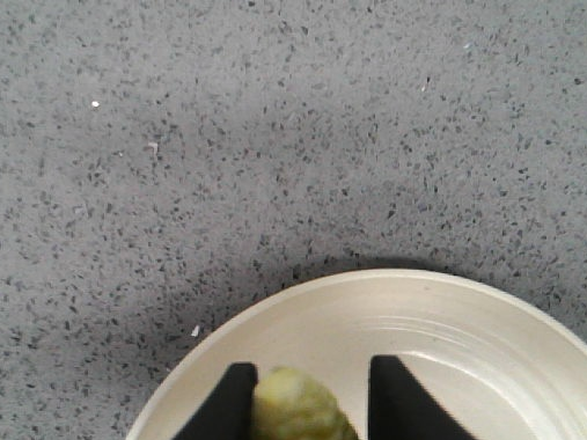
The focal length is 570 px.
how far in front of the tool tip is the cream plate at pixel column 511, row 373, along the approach 3.1 inches
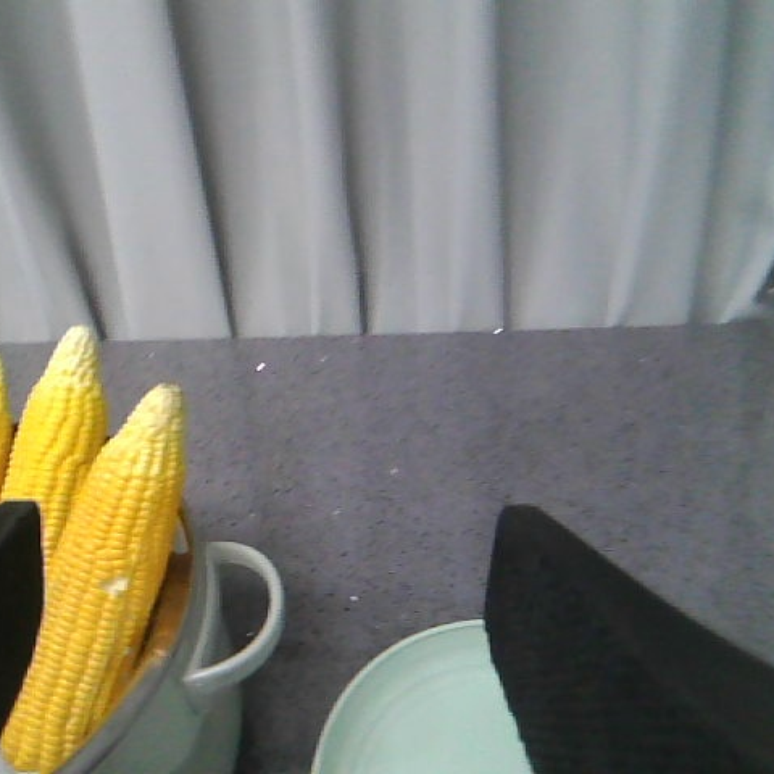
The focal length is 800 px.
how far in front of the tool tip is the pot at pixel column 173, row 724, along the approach 5.8 inches
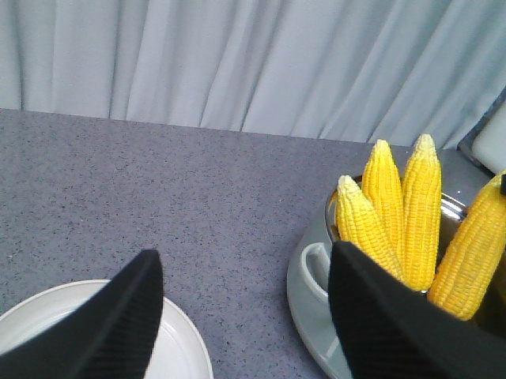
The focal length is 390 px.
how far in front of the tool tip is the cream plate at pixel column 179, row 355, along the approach 7.1 inches
